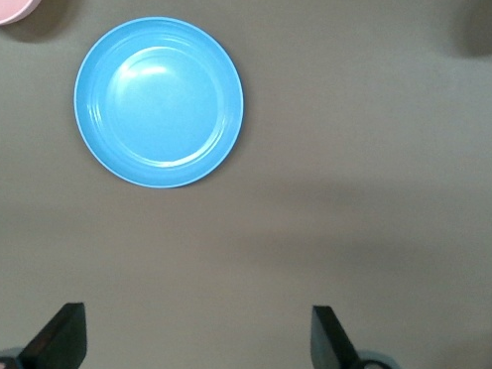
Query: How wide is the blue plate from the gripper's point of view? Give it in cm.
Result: 20.1
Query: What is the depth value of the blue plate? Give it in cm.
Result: 47.1
